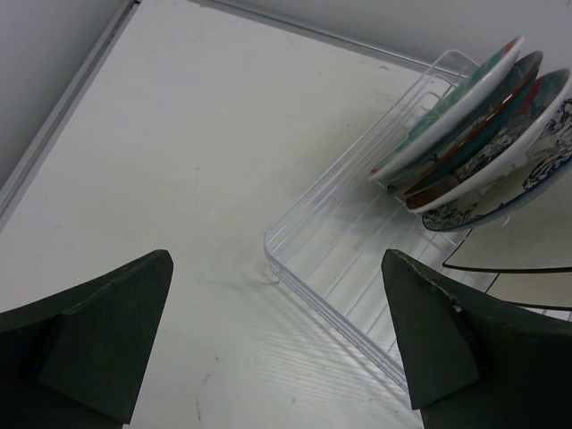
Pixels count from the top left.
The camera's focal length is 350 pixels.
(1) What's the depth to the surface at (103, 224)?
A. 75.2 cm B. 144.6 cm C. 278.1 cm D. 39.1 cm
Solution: D
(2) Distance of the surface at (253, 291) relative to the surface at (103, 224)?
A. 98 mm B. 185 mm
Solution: B
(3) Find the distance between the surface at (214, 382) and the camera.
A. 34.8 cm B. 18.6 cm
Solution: A
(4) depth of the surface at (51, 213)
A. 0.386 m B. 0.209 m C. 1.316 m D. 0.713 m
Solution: A
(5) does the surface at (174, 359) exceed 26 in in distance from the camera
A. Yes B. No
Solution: B
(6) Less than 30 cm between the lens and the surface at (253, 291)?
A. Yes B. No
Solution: B
